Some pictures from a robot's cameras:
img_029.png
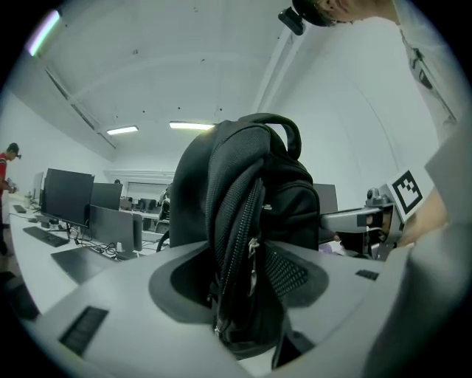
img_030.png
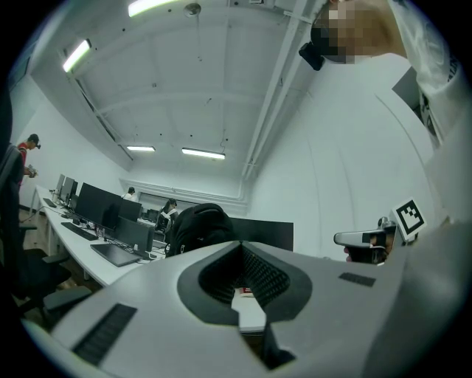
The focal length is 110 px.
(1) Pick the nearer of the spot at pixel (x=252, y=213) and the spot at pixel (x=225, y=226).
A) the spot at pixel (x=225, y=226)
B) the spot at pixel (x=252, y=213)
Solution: A)
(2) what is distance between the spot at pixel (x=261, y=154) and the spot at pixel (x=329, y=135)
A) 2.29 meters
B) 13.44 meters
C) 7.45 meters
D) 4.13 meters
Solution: A)
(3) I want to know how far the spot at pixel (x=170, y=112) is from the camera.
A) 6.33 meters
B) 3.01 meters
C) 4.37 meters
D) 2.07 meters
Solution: D)
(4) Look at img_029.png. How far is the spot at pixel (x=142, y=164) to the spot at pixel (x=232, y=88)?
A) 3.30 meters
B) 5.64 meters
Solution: A)
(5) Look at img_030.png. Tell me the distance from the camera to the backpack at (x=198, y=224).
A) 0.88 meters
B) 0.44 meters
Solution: B)
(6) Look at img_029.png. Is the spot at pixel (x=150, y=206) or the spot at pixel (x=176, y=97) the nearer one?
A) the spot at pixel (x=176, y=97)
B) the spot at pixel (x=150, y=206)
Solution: A)
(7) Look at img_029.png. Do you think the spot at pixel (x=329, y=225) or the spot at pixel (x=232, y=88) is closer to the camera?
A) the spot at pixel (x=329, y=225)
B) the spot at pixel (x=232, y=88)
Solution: A)
